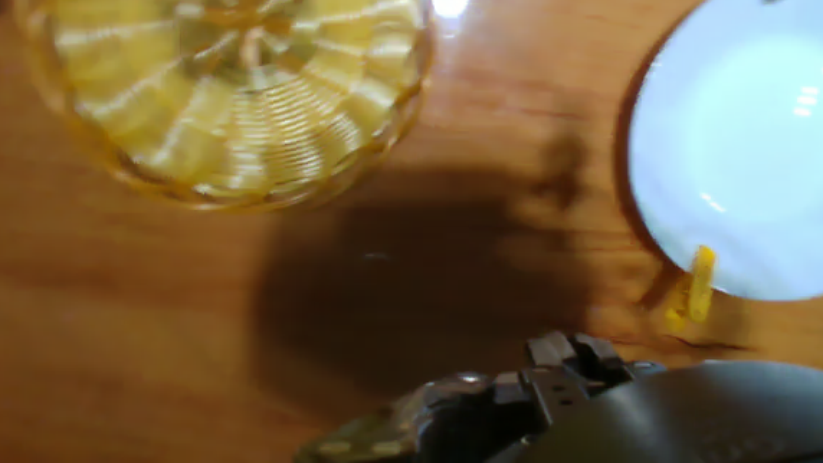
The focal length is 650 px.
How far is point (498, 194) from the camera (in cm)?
42.4
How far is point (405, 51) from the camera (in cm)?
36.7
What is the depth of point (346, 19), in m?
0.355
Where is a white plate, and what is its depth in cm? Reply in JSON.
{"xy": [767, 180], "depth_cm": 44.9}
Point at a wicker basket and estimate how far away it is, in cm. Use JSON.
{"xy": [230, 58], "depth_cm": 35.9}
